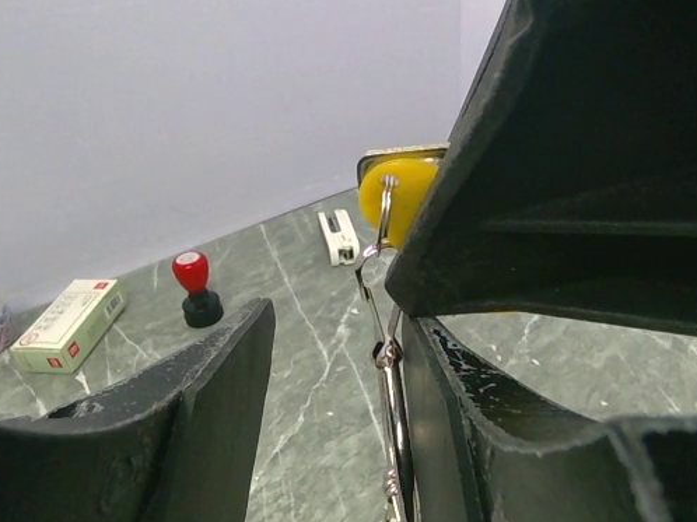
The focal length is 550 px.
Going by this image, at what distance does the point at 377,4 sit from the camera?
2.450ft

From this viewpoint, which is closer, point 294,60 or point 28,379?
point 28,379

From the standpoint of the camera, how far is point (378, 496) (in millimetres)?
390

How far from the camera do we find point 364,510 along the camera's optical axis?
383 millimetres

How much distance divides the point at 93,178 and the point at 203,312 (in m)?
0.226

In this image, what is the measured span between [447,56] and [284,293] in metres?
0.483

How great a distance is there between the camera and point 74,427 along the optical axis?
0.204 ft

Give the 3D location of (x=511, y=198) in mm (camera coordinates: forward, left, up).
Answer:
(103, -31, 12)

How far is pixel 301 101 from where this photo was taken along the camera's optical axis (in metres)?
0.752

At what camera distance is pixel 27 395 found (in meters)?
0.515

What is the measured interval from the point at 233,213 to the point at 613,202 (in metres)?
0.708

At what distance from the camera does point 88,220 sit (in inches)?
26.21

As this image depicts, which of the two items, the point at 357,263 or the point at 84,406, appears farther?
the point at 357,263

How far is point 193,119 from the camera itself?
68.2cm

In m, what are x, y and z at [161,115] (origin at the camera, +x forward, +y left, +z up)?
(0.658, 0.224, 0.175)

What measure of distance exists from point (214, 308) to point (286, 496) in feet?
0.781

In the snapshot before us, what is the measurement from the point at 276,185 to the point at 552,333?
0.440 metres

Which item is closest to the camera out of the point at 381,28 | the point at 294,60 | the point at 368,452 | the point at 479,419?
the point at 479,419

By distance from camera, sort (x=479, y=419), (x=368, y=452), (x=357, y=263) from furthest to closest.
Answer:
1. (x=357, y=263)
2. (x=368, y=452)
3. (x=479, y=419)

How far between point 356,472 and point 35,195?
1.560 ft

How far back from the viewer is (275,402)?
1.570ft

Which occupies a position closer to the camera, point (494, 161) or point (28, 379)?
point (494, 161)

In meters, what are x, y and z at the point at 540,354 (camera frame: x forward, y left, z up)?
(0.495, -0.175, -0.085)
